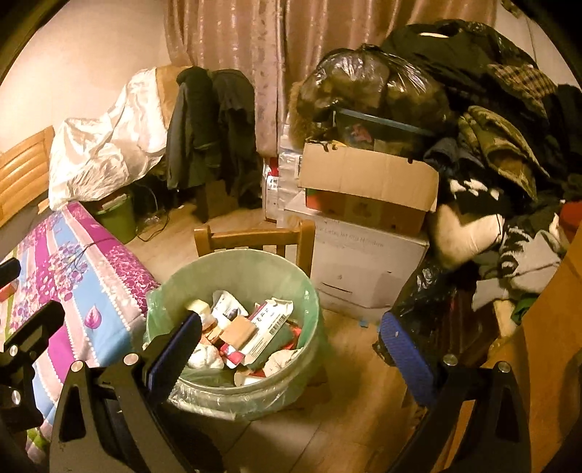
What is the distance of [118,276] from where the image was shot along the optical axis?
328 mm

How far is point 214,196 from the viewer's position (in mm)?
1428

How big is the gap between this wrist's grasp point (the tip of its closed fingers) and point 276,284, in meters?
0.254

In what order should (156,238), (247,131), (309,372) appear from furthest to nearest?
(156,238) → (247,131) → (309,372)

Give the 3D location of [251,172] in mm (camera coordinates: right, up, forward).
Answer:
(-246, 474, 1325)

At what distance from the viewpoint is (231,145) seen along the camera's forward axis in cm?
109.3

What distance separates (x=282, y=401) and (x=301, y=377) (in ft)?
0.124

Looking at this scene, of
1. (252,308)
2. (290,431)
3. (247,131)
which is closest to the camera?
(252,308)

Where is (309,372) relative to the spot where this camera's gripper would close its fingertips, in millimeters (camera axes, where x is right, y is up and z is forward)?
(22, -117, 116)

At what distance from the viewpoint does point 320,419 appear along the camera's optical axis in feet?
1.816

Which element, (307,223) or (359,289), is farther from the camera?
(359,289)

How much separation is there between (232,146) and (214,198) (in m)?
0.450

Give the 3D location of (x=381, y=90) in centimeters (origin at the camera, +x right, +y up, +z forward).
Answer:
(19.9, 34.7, 37.1)

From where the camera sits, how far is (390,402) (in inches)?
22.86

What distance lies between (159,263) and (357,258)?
3.373ft

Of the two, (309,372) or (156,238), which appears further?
(156,238)

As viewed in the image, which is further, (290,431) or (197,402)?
(290,431)

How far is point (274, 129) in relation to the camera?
3.572 ft

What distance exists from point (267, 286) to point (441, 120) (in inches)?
21.82

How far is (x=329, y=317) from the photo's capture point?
88.7cm

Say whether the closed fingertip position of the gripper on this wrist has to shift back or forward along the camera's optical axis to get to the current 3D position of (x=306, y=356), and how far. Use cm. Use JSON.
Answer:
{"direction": "forward", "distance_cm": 10.6}

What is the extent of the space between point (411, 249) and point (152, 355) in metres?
0.681

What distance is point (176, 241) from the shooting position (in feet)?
4.150

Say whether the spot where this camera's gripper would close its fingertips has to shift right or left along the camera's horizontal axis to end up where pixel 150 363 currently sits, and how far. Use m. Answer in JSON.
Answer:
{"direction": "left", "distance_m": 0.053}

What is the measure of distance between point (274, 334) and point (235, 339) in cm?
5.8

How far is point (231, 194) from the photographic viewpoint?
1.489 metres

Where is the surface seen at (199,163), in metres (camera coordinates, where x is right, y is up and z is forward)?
(-0.504, 0.470, 1.106)
